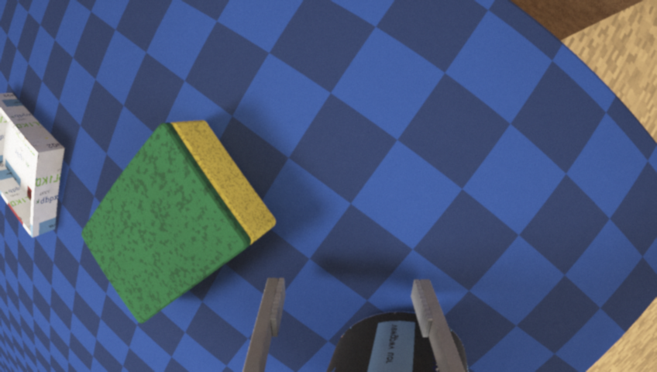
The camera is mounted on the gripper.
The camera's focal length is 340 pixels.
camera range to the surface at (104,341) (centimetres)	24.5
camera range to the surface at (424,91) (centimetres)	14.2
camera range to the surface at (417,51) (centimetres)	13.9
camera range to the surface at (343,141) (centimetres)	15.5
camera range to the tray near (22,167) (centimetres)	22.7
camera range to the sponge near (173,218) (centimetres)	14.6
